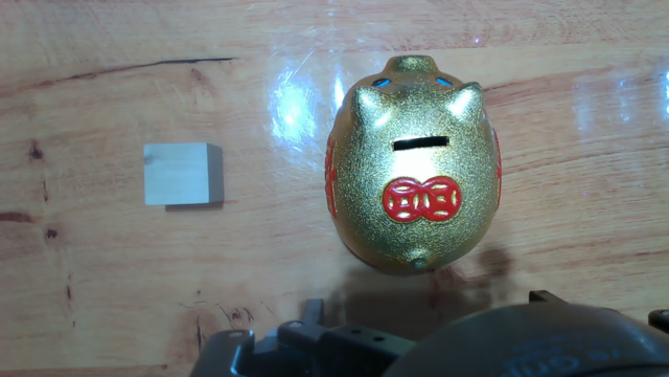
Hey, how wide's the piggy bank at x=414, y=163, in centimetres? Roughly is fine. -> around 12cm
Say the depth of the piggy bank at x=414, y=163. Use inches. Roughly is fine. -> around 12in
